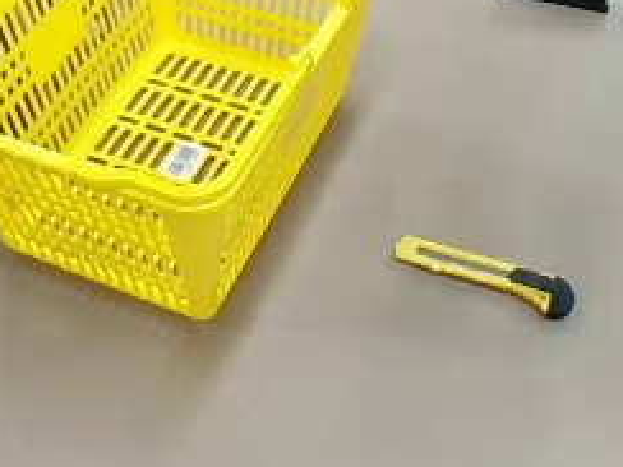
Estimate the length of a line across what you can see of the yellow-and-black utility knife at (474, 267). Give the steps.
Actual span ≈ 14.3 cm
Endpoints: (401, 239), (573, 305)
Span in pixels = sqrt((573 - 401)^2 + (305 - 239)^2) = 184 px
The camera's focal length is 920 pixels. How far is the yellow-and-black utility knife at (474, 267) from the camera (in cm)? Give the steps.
Distance = focal length * actual span / span in pixels = 920 * 14.3 / 184 = 71.5 cm
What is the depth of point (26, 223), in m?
0.629
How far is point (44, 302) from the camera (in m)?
0.687
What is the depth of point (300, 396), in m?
0.646
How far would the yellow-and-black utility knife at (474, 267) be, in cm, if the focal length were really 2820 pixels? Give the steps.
Distance = focal length * actual span / span in pixels = 2820 * 14.3 / 184 = 219.2 cm
